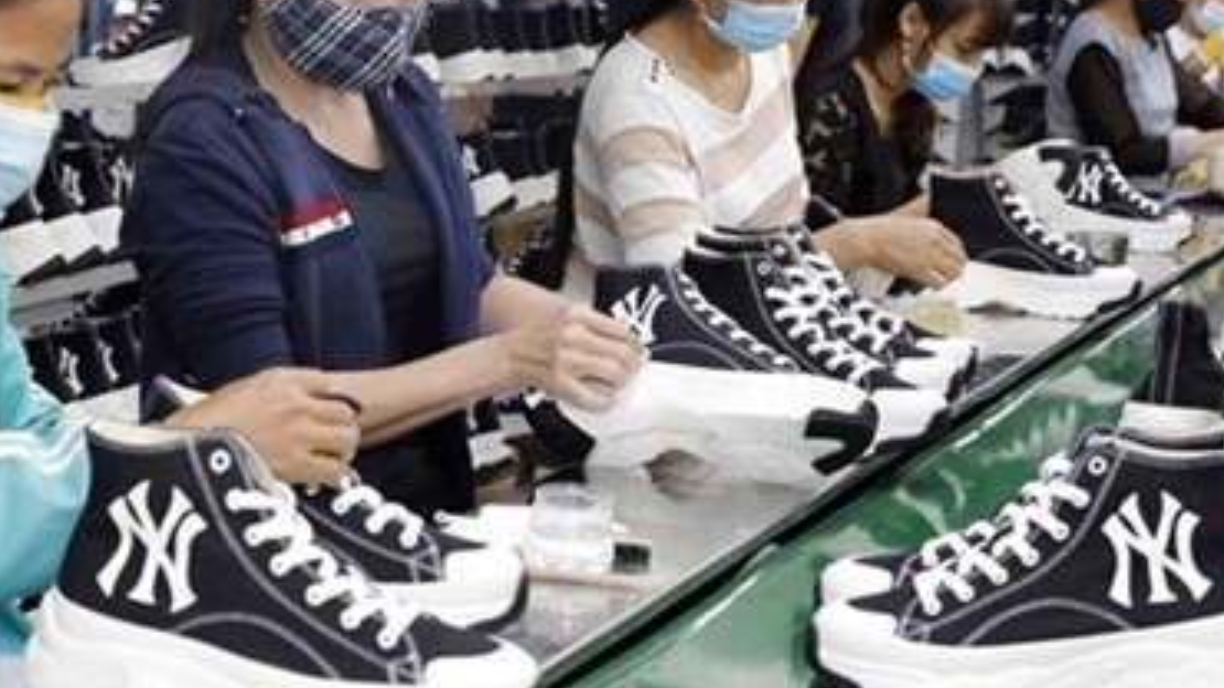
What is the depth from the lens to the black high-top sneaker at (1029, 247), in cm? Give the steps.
Opposite edges: (932, 175), (1117, 302)
Physical size parallel to the image plane ≈ 35.1 cm
Size in pixels = sqrt((1117 - 932)^2 + (302 - 175)^2) = 224 px
Focal length ≈ 2270 px
Distance = focal length * physical size / size in pixels = 2270 * 35.1 / 224 = 355.7 cm
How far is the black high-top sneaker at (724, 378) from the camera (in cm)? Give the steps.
Opposite edges: (592, 304), (877, 435)
Physical size parallel to the image plane ≈ 32.0 cm
Size in pixels = sqrt((877 - 592)^2 + (435 - 304)^2) = 314 px
Distance = focal length * physical size / size in pixels = 2270 * 32.0 / 314 = 231.3 cm
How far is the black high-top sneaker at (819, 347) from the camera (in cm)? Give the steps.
Opposite edges: (701, 234), (927, 432)
Physical size parallel to the image plane ≈ 33.0 cm
Size in pixels = sqrt((927 - 701)^2 + (432 - 234)^2) = 300 px
Distance = focal length * physical size / size in pixels = 2270 * 33.0 / 300 = 249.7 cm
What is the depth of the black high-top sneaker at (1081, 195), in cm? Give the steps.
Opposite edges: (1027, 145), (1171, 252)
Physical size parallel to the image plane ≈ 35.1 cm
Size in pixels = sqrt((1171 - 1027)^2 + (252 - 145)^2) = 179 px
Distance = focal length * physical size / size in pixels = 2270 * 35.1 / 179 = 445.1 cm
